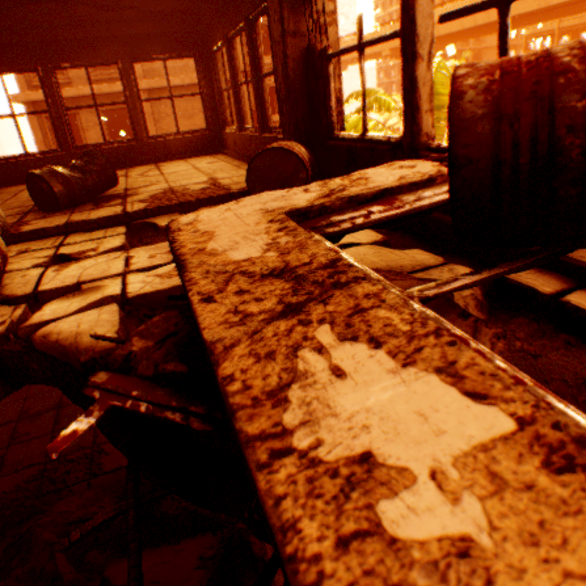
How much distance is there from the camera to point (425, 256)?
7.62ft

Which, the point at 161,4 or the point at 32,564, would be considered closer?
the point at 32,564

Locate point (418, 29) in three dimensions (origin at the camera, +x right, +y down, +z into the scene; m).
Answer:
(0.80, -1.67, 2.52)

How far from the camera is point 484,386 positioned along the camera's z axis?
0.73 meters

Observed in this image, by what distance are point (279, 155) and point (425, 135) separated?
118 cm

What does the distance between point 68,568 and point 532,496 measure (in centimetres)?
431

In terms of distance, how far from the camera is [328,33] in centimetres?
399

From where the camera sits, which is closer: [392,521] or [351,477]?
[392,521]

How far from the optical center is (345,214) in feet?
5.59

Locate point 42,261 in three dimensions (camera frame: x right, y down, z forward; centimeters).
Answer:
(-194, -26, 320)

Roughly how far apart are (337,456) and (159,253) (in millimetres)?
2677

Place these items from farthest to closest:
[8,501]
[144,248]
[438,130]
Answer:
1. [438,130]
2. [8,501]
3. [144,248]

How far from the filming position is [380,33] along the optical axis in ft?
187

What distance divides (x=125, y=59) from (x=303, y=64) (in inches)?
209

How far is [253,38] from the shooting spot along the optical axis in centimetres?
543

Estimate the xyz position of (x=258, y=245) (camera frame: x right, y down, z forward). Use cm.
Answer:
(-11, -16, 139)

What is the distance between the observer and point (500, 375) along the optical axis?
0.75 m

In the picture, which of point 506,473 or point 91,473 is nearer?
point 506,473

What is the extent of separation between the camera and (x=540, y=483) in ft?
1.88

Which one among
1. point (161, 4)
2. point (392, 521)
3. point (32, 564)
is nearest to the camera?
point (392, 521)

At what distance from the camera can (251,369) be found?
33.8 inches

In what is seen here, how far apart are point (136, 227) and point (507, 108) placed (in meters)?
3.80

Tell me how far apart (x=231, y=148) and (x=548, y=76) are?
25.6ft
